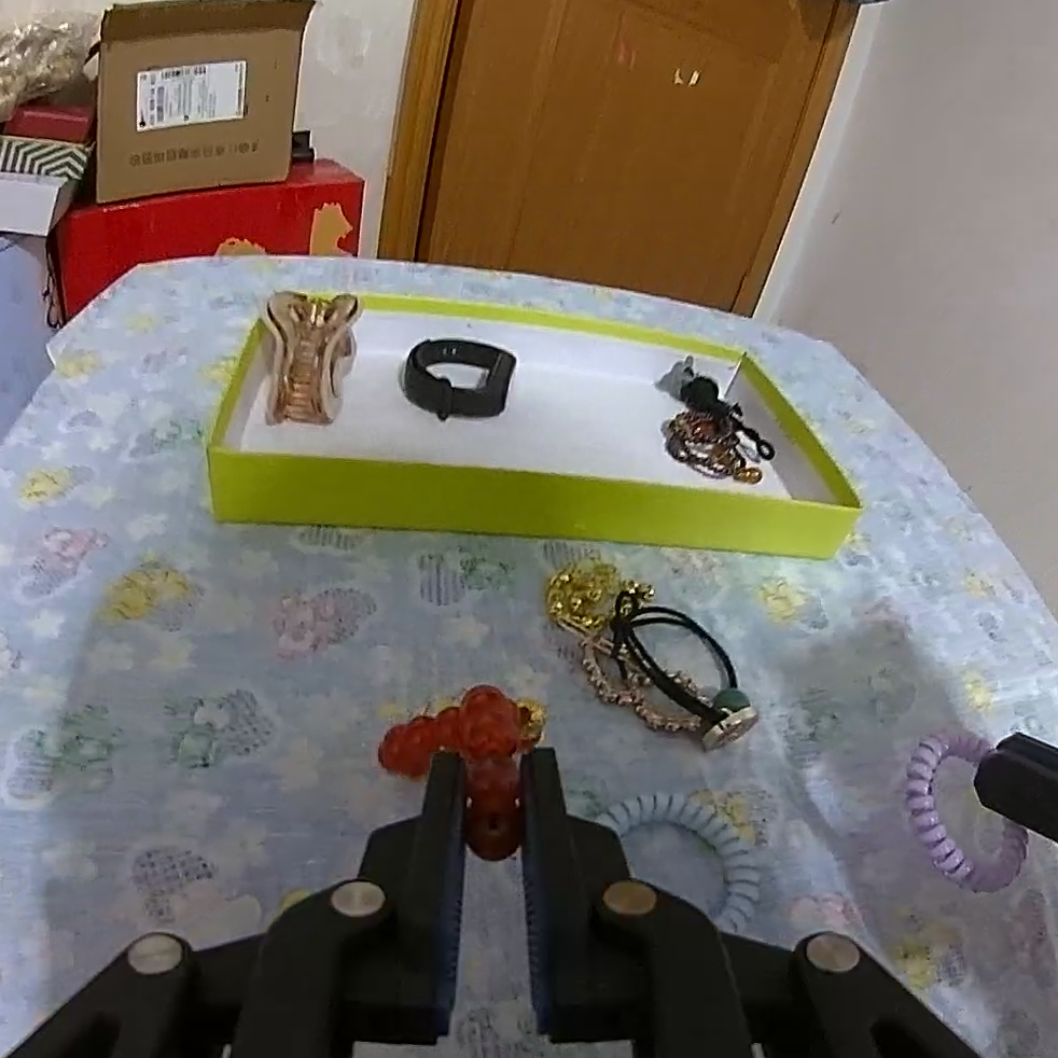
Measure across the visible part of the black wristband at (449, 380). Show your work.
Real size ≈ 5.1 cm
Edges: (402, 380), (510, 380)
Apparent size = 510 − 402 = 108 px
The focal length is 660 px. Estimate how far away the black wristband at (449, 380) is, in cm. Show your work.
Distance from the camera = focal length × real size ÷ apparent size = 660 × 5.1 ÷ 108 = 31.2 cm
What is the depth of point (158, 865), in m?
0.147
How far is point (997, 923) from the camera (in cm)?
16.8
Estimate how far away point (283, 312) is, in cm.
27.0
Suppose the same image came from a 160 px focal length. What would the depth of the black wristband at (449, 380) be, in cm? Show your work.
Distance from the camera = focal length × real size ÷ apparent size = 160 × 5.1 ÷ 108 = 7.6 cm
